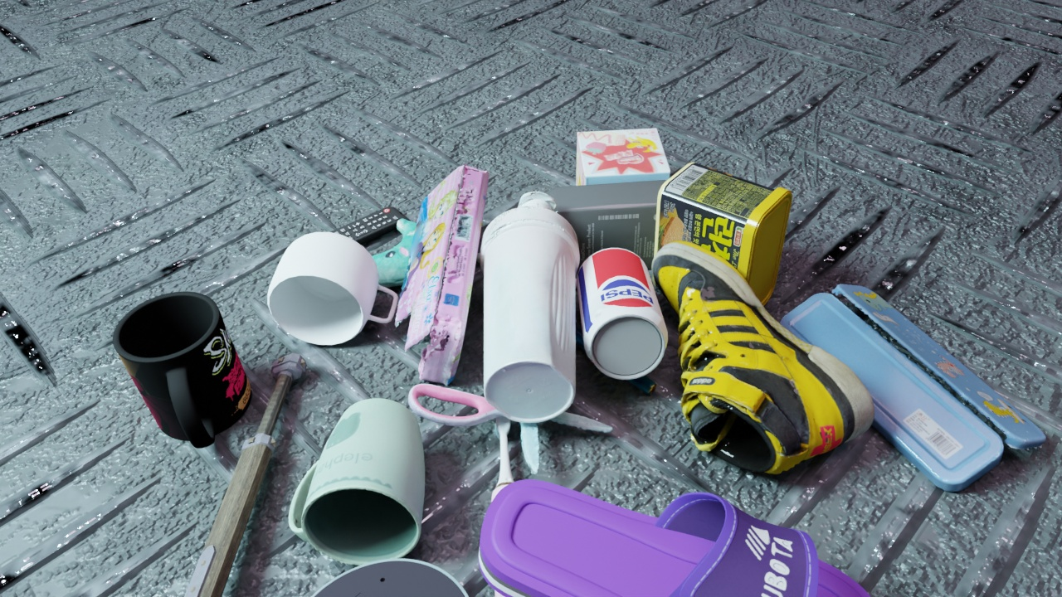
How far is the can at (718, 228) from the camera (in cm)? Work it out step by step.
Edges: (656, 209), (783, 245)
Real size ≈ 12.6 cm
Apparent size = √((783 − 656)² + (245 − 209)²) = 132 px
Focal length ≈ 760 px
Depth = focal length × real size ÷ apparent size = 760 × 12.6 ÷ 132 = 72.5 cm
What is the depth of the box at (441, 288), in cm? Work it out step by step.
Edges: (458, 167), (422, 381)
Real size ≈ 20.8 cm
Apparent size = √((458 − 422)² + (381 − 167)²) = 217 px
Depth = focal length × real size ÷ apparent size = 760 × 20.8 ÷ 217 = 72.8 cm
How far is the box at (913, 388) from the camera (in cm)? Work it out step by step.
Edges: (816, 293), (991, 468)
Real size ≈ 21.4 cm
Apparent size = √((991 − 816)² + (468 − 293)²) = 247 px
Depth = focal length × real size ÷ apparent size = 760 × 21.4 ÷ 247 = 65.8 cm
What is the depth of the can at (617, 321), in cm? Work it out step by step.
Edges: (598, 251), (638, 378)
Real size ≈ 12.0 cm
Apparent size = √((638 − 598)² + (378 − 251)²) = 133 px
Depth = focal length × real size ÷ apparent size = 760 × 12.0 ÷ 133 = 68.6 cm
